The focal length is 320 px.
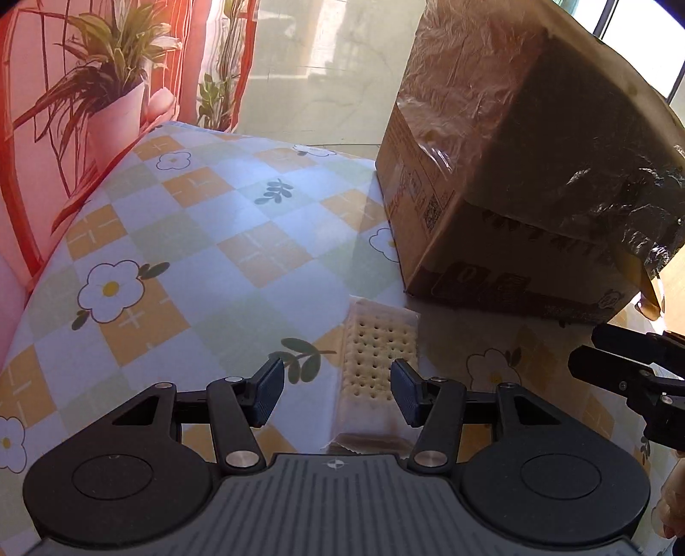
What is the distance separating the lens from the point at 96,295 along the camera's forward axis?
0.18m

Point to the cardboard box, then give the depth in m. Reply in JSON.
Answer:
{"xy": [505, 180], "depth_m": 0.158}

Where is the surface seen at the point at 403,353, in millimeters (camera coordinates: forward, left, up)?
(197, -42, -39)

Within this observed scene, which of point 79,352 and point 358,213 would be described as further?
point 358,213

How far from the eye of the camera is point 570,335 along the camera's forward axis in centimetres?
28.0

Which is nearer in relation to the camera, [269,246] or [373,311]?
[373,311]

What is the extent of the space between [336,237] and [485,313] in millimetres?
149

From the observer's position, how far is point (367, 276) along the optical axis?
0.845 ft

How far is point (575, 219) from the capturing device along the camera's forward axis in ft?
0.56

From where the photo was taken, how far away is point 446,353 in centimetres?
22.9

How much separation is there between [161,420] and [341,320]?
162 millimetres

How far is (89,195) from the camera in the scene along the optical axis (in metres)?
0.27

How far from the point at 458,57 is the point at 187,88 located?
0.53 metres

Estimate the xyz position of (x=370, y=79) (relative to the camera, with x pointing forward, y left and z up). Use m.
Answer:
(1.153, -0.147, 0.915)

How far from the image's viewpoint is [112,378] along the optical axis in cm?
15.6

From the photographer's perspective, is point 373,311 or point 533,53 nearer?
point 533,53

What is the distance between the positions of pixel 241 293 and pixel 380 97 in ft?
4.56

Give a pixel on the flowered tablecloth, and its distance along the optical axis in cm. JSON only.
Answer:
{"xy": [180, 257], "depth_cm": 22.3}

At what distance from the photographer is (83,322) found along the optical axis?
0.555ft
